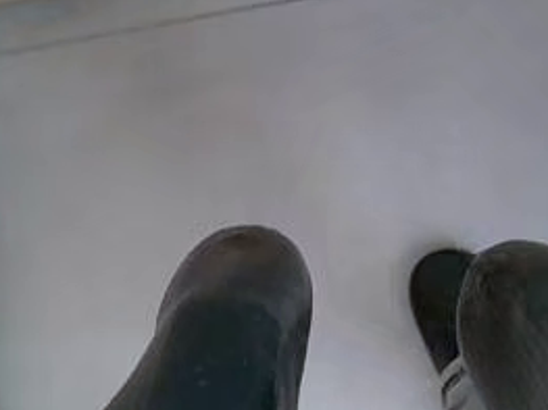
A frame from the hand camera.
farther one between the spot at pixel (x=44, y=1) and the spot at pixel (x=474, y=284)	the spot at pixel (x=44, y=1)
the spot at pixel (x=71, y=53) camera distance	690 millimeters
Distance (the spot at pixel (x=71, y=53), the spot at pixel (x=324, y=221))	245 millimeters
